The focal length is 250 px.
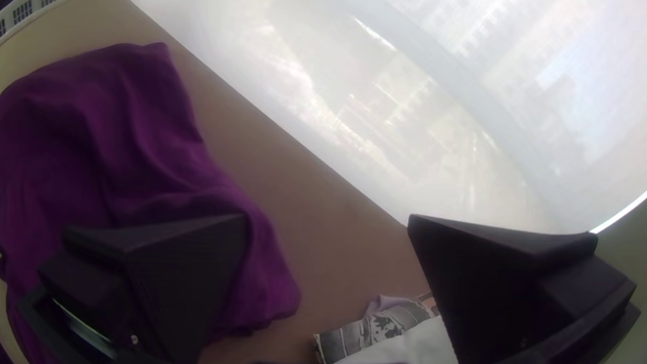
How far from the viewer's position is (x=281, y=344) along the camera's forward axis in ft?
0.81

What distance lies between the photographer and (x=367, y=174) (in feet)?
2.19

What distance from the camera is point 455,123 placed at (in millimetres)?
466

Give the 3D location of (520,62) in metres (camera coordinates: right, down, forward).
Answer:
(0.356, -0.205, 0.317)

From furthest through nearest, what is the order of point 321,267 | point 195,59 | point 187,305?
point 195,59 > point 321,267 > point 187,305

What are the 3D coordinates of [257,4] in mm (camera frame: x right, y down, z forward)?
(-169, -433, 503)

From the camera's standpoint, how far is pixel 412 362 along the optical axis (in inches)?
7.91

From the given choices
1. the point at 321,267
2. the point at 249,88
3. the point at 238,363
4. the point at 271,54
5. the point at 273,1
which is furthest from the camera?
the point at 249,88

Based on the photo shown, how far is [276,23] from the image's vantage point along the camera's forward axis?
20.41 inches

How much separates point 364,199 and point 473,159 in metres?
0.29

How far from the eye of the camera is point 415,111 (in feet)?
1.64

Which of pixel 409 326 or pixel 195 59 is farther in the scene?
pixel 195 59

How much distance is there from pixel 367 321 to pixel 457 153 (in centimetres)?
40.5

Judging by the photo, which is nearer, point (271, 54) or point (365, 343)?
point (365, 343)

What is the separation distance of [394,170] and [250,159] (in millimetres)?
390

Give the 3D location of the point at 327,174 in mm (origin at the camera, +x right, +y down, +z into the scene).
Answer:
(7, -11, 394)

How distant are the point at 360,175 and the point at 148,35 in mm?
615

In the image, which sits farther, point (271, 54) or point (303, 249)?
point (271, 54)

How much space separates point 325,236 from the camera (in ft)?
1.12

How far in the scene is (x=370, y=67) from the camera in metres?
0.49

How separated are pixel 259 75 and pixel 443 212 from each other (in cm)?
61.8

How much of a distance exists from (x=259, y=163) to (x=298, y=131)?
0.36 meters

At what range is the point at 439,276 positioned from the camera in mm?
83
